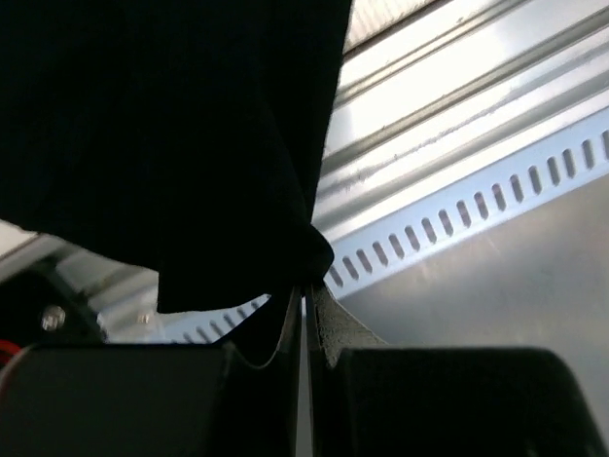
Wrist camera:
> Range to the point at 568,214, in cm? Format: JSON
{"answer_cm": 23.5}
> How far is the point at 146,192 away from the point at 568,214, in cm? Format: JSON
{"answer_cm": 25.3}
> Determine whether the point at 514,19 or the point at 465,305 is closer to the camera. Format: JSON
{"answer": "point at 514,19"}
